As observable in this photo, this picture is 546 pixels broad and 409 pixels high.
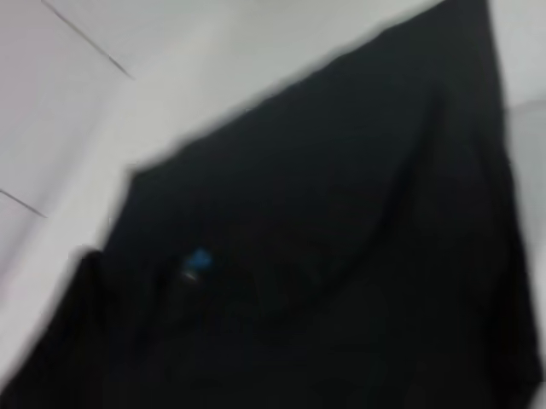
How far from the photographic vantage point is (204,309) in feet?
1.53

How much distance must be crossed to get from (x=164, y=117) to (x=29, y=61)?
340mm

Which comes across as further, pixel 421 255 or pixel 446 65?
pixel 446 65

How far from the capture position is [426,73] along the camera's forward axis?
45.6 cm

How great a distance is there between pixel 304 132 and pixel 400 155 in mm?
147

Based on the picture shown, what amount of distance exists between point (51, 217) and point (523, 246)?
2.834 ft

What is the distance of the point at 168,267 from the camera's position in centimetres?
55.4

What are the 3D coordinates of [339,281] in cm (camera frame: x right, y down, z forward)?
(4.5, 5.5, 37.9)

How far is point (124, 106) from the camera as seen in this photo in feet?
3.58

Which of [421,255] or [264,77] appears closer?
[421,255]

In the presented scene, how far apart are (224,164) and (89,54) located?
0.66m

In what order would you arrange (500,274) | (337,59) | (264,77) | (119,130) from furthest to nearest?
(119,130)
(264,77)
(337,59)
(500,274)

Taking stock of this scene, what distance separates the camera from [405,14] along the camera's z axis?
549 millimetres

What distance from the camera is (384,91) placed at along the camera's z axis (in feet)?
1.59

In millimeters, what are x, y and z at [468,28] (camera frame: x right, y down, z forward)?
(168, -157, 459)

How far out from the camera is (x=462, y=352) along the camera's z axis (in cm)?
28.6

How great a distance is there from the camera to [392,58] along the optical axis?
510 millimetres

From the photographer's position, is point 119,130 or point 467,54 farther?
point 119,130

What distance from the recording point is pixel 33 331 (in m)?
0.70

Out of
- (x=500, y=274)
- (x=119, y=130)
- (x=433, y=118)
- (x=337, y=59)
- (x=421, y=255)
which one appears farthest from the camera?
(x=119, y=130)

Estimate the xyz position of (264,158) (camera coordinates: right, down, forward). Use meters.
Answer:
(-0.015, -0.051, 0.559)

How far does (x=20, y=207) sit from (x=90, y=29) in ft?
1.30

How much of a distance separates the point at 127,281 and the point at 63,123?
57.9 centimetres
